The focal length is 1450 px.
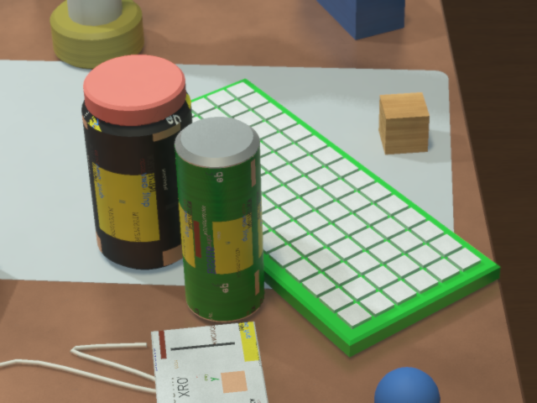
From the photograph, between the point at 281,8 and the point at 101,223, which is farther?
the point at 281,8

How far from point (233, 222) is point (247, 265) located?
0.040 meters

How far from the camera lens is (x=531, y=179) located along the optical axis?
259.7 cm

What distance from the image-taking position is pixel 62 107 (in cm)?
117.2

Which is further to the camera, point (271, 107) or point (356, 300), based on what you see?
point (271, 107)

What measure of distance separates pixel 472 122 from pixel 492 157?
0.388ft

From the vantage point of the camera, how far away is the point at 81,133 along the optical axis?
1141 millimetres

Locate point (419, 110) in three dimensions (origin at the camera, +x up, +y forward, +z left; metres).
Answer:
(0.069, 1.097, -0.115)

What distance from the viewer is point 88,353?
940mm

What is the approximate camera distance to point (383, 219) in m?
1.020

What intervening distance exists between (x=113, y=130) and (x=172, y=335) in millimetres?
161

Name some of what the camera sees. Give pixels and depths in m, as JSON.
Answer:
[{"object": "cube", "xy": [404, 123], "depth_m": 1.093}]

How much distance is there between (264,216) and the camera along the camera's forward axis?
102.3cm

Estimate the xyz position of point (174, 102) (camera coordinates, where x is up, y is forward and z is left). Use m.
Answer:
(0.064, 0.934, 0.061)

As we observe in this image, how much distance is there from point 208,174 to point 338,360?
0.498 feet

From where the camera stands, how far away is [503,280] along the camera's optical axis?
237.7cm

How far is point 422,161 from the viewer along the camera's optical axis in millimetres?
1101

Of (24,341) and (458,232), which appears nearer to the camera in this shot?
(24,341)
